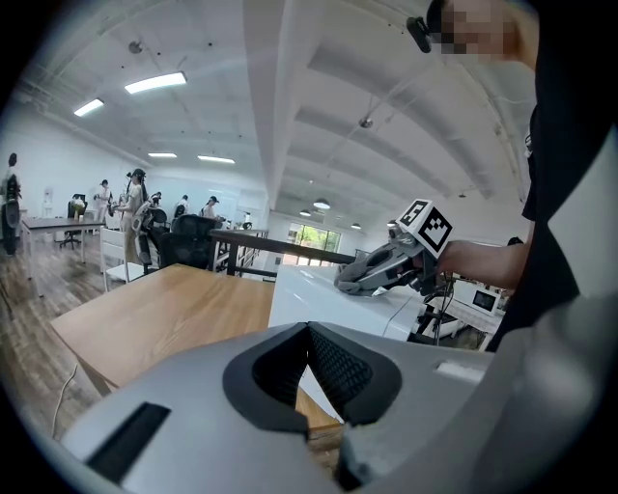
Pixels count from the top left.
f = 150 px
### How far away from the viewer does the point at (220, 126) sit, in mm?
3014

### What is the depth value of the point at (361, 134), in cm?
271.6

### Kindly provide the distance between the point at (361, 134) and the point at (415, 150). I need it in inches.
54.7

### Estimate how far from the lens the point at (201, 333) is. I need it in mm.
348

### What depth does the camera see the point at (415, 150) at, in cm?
264.6

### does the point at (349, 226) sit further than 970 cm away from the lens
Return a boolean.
False

